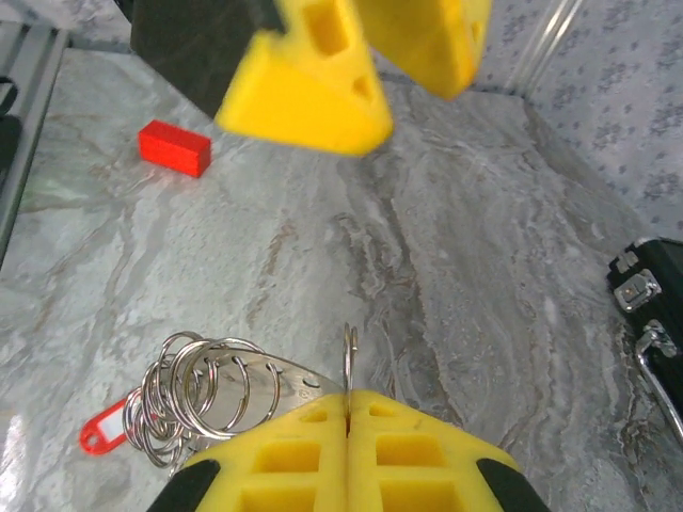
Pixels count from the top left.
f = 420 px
what depth is pixel column 486, row 128 at
A: 62.7 cm B: 44.5 cm C: 124.6 cm D: 88.4 cm
A: 62.7 cm
Any idea how far pixel column 283, row 288 is from pixel column 358, row 216?
A: 12.4 cm B: 2.0 cm C: 3.7 cm D: 6.7 cm
A: 12.4 cm
What's the depth of pixel column 358, row 216 in this frame?
A: 87.4 cm B: 42.3 cm C: 180.7 cm
B: 42.3 cm
What's the camera depth reading for pixel column 489, row 266?
A: 78.3 cm B: 42.0 cm
B: 42.0 cm
Distance of pixel column 556, row 436 from the lens?
A: 30.9 cm B: 17.2 cm
A: 30.9 cm
Please report the distance between the lens and pixel column 355, row 40.
A: 4.6 cm B: 8.7 cm
B: 8.7 cm
Tell which is farther away: pixel column 50, row 365 or pixel column 283, row 288.
A: pixel column 50, row 365 B: pixel column 283, row 288
B: pixel column 283, row 288
Pixel column 489, row 266 from pixel column 486, row 128, distance?
A: 29.8 cm B: 50.1 cm
A: 29.8 cm
